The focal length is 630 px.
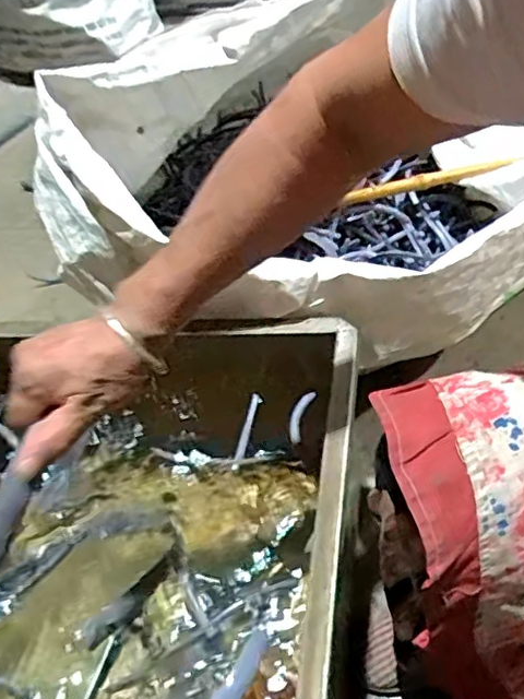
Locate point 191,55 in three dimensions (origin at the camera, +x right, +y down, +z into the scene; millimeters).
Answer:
(-70, -331, 749)

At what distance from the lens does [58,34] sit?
159.8cm

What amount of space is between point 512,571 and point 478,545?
0.083ft

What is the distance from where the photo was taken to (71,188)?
63.3 centimetres

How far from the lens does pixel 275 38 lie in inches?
25.64

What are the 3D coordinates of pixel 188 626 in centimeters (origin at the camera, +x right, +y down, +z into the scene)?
(-5.4, 23.1, 55.6)

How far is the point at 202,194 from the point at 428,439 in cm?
23.2

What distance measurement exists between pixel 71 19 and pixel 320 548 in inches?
58.26

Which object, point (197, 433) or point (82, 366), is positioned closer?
point (82, 366)

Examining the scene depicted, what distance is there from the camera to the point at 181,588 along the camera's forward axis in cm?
57.4

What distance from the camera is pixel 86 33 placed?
159.9 cm

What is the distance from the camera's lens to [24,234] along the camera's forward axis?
4.442 ft

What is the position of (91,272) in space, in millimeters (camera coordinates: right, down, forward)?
(-155, -74, 668)

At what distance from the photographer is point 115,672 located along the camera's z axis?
1.801ft

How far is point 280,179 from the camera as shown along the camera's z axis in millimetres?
388

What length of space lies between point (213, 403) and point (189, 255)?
297 millimetres

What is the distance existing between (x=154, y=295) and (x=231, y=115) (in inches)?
26.34

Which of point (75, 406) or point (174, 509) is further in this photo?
point (174, 509)

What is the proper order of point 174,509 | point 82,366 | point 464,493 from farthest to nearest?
1. point 174,509
2. point 82,366
3. point 464,493

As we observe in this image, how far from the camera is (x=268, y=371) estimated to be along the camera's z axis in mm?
712

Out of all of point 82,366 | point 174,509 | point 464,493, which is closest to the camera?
point 464,493

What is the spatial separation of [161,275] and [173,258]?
0.014m
